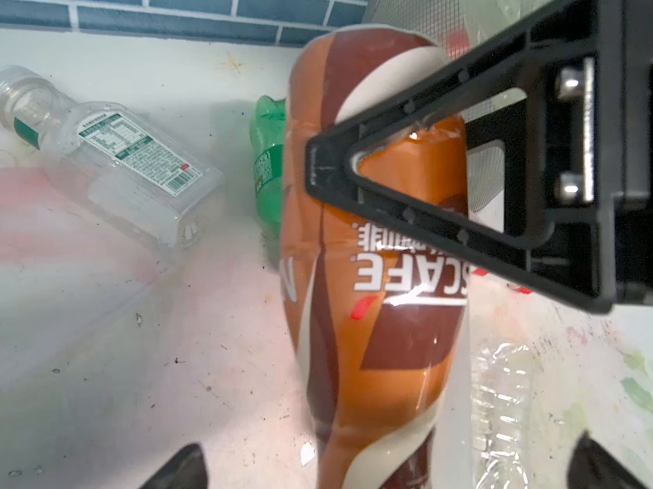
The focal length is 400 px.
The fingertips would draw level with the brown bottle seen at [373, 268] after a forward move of 1.2 in.
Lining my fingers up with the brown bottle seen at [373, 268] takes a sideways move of 0.1 in to the left.
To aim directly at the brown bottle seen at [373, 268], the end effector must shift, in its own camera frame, up.
